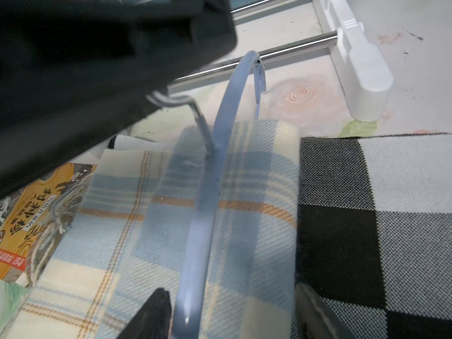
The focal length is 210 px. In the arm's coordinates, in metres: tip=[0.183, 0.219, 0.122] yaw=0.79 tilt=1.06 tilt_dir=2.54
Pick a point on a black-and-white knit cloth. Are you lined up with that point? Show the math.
Black-and-white knit cloth: pixel (411, 225)
Where the gripper would land if it went straight down: (267, 308)
Error right in the image ≈ 0.128 m
Error up in the image ≈ 0.056 m
Image right, in the arm's axes = (cos(yaw), sin(yaw)) = (cos(0.79), sin(0.79)) = (0.704, 0.710)
Image up, in the arm's axes = (-sin(yaw), cos(yaw)) = (-0.710, 0.704)
Move = error right · image right + error up · image up = 0.128 · (0.704, 0.710) + 0.056 · (-0.710, 0.704) = (0.050, 0.130) m
New position = tip + move = (0.183, 0.219) + (0.050, 0.130) = (0.233, 0.349) m
Length of the move = √(0.050² + 0.130²) = 0.139 m
Lined up (within 0.02 m)? 0.139 ≥ 0.02, so no
